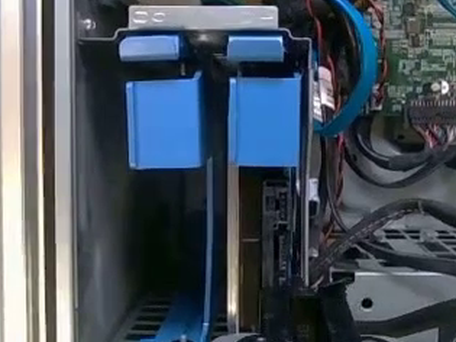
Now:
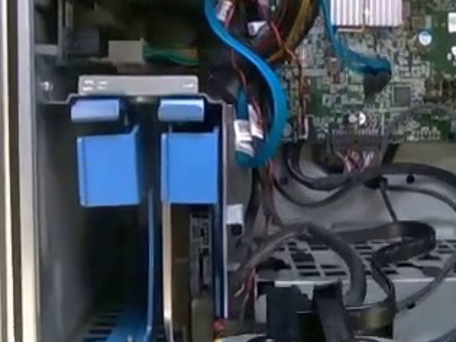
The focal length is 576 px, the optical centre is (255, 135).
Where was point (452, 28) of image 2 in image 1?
out of view
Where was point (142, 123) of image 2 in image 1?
[205, 71]
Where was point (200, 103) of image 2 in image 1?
[279, 40]
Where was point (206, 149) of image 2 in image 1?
[286, 98]
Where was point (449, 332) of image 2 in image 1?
out of view
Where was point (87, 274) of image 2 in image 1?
[131, 259]
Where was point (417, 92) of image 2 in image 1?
out of view
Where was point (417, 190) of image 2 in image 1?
out of view
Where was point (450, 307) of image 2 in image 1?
out of view
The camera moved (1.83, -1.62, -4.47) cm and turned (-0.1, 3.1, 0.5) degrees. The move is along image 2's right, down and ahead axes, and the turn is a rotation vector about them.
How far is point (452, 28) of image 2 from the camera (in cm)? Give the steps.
Match in image 1: out of view, so can't triangulate
Depth by eye ≈ 35.5 cm
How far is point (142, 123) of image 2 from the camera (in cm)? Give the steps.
Match in image 1: (205, 71)
Lens distortion: small
Without the rotation = (205, 71) rotated by (0.1, -3.1, -0.5) degrees = (173, 70)
Shift in y = 70 - 123 = -53 px
Pixels from centre = 70 - 135 = -65 px
Depth = (focal length × move down - pixels from centre × move ahead) / shift = (576 × (-1.62) - (-65) × (-4.47)) / (-53) = (-933.12 - 290.55) / (-53) = -1223.67 / (-53) = 23.1 cm
